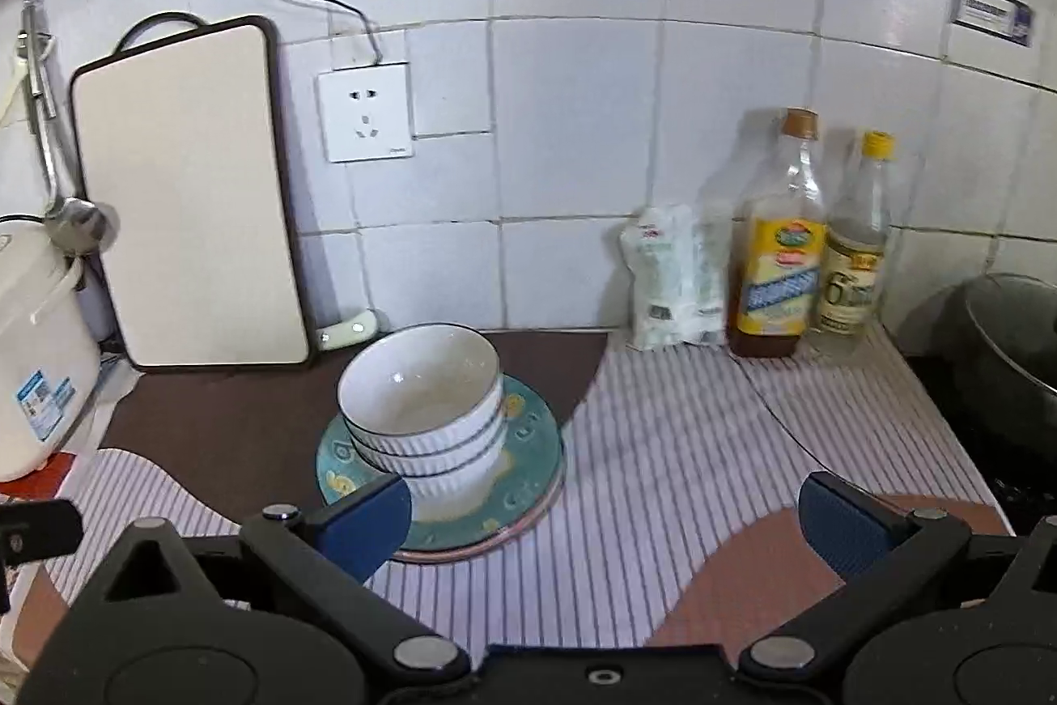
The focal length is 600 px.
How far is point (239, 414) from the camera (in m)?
0.519
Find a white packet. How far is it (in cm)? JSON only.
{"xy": [677, 248], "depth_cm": 58.9}
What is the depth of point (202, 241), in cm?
50.1
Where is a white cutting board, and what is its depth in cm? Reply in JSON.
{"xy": [174, 120], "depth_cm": 43.8}
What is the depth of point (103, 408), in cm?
50.1
